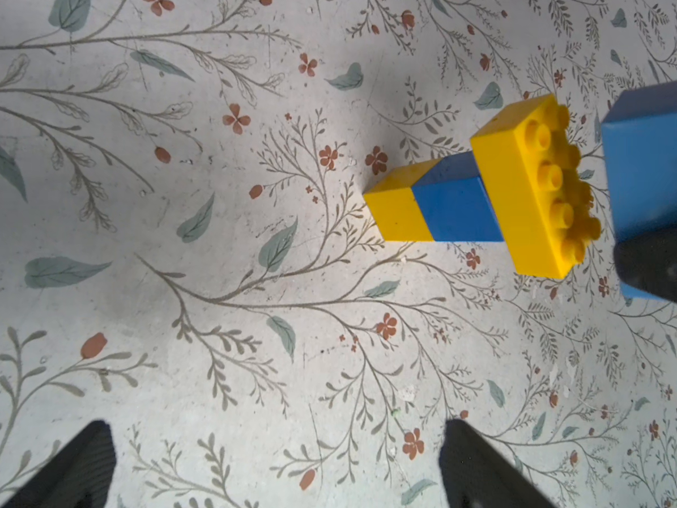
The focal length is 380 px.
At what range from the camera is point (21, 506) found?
0.062 meters

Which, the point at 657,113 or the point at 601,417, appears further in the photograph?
the point at 601,417

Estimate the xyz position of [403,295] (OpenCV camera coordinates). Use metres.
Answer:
(0.039, 0.024, 0.255)

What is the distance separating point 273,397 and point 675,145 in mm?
179

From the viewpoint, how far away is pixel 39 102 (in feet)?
0.441

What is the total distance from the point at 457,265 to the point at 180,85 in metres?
0.210

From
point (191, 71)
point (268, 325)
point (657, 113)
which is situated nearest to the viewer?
point (657, 113)

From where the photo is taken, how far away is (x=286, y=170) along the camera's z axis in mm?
203

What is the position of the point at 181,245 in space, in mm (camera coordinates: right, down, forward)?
(-75, -4, 171)

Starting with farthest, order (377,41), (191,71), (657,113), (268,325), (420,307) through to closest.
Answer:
(420,307) > (377,41) > (268,325) > (191,71) > (657,113)

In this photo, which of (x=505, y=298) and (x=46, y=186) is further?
(x=505, y=298)

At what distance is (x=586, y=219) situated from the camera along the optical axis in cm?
17.4

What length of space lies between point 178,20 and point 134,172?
73 millimetres

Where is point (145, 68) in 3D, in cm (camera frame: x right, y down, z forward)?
(-8.9, -8.0, 15.8)

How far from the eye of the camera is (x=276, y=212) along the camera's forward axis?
0.658 ft

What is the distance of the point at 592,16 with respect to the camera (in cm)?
38.6

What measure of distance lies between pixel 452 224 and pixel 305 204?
2.97 inches

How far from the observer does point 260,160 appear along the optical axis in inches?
7.64

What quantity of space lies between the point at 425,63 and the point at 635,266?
0.184 meters

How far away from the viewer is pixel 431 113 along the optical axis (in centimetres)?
26.7

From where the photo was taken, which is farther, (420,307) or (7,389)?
(420,307)

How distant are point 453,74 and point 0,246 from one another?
28.5 centimetres

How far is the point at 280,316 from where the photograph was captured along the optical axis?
0.204 metres
